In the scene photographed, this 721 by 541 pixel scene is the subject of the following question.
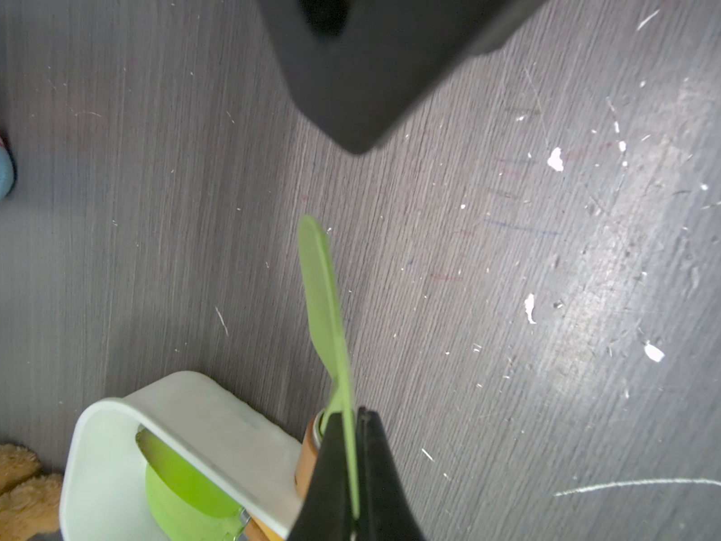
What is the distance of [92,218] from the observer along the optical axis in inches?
9.65

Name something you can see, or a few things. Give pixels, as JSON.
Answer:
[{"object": "green shovel", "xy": [322, 289]}]

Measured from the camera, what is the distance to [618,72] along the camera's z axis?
5.78 inches

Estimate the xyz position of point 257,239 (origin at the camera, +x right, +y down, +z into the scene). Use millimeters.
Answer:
(-72, -21, 208)

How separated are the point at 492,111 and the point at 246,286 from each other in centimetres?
18.5

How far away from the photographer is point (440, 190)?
0.572 ft

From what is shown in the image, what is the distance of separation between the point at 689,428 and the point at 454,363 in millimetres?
117

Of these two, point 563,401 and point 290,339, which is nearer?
point 563,401

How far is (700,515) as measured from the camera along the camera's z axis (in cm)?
17.1

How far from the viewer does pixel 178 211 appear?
22.1 cm

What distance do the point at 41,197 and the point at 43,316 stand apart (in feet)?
0.354

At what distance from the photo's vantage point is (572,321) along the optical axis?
17.0 centimetres

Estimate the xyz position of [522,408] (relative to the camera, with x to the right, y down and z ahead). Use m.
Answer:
(0.094, 0.075, 0.183)

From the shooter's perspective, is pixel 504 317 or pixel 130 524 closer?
pixel 504 317

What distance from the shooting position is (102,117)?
0.226 m

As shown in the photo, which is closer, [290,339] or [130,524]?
[290,339]

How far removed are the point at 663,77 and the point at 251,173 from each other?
224 mm

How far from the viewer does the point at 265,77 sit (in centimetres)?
18.9
